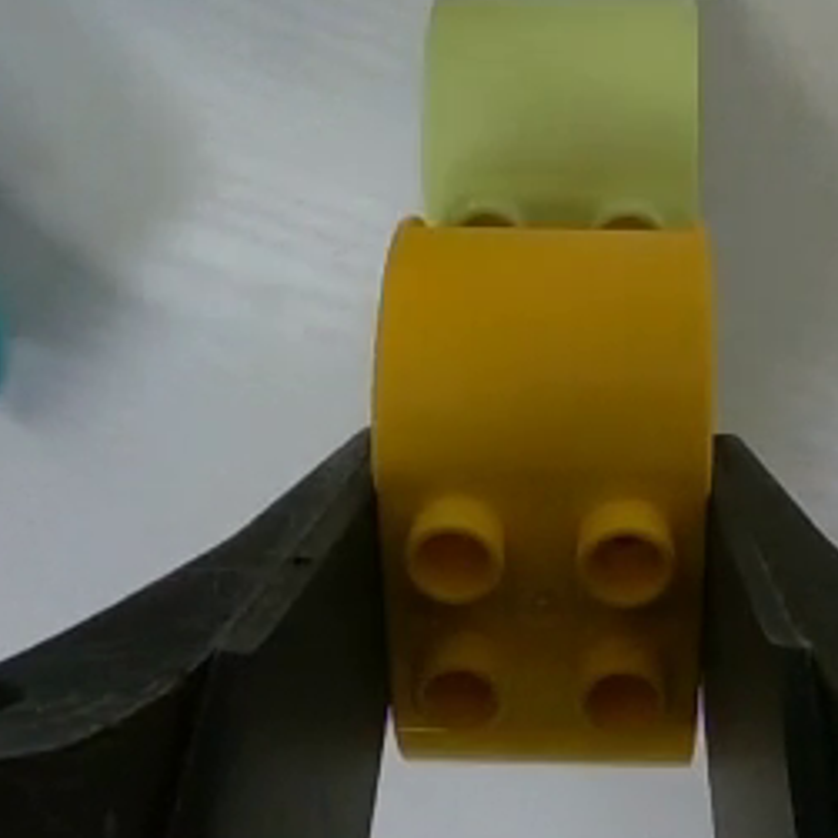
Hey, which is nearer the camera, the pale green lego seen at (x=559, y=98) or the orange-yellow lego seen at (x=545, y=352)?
The orange-yellow lego

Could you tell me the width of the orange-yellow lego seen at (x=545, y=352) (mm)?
31 millimetres

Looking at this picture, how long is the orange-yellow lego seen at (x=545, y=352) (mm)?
54 millimetres

